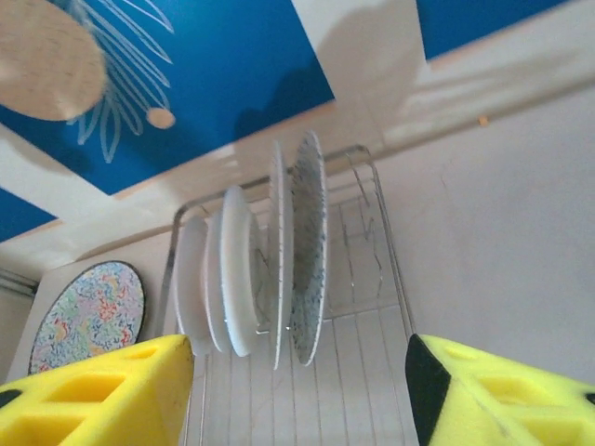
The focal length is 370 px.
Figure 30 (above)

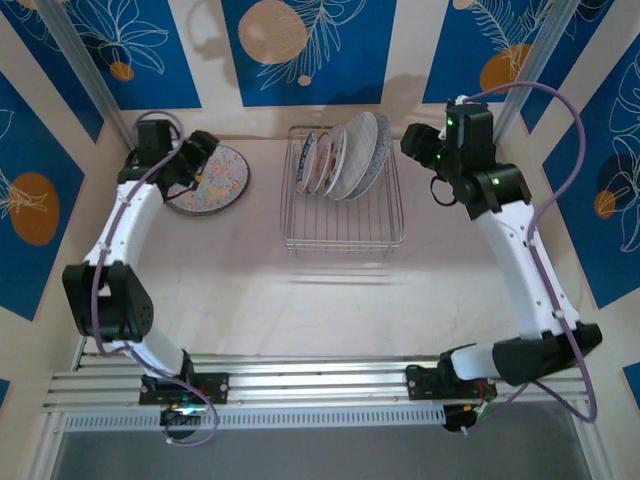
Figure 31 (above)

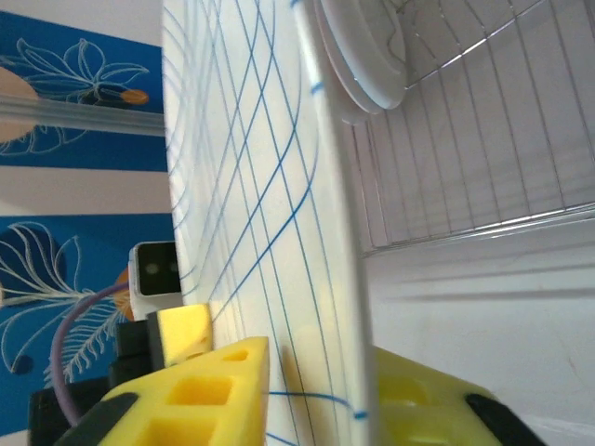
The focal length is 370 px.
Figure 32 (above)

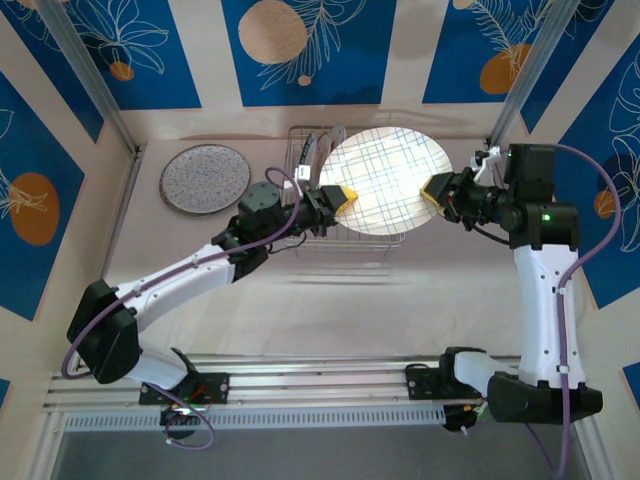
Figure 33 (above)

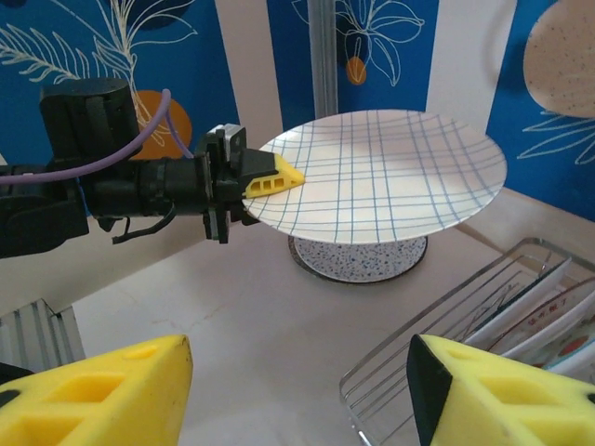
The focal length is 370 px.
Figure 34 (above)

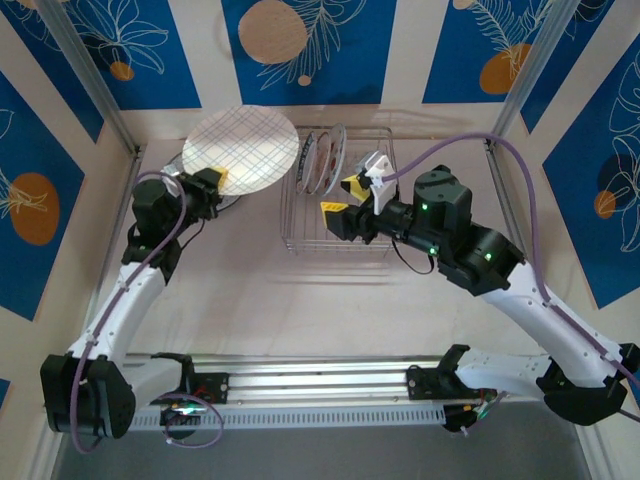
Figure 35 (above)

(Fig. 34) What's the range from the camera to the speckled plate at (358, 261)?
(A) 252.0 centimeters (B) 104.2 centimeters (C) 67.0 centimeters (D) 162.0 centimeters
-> C
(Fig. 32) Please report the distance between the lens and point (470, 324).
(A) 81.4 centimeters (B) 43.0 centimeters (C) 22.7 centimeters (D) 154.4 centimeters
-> B
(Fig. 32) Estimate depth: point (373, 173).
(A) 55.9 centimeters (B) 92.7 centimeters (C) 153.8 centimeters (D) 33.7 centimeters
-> A
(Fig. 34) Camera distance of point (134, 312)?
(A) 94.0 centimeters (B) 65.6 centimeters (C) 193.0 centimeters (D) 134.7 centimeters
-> B
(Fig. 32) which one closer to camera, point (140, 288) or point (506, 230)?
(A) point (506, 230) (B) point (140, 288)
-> B
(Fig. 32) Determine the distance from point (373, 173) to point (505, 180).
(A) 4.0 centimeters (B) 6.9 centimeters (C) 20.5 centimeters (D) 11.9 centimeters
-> C
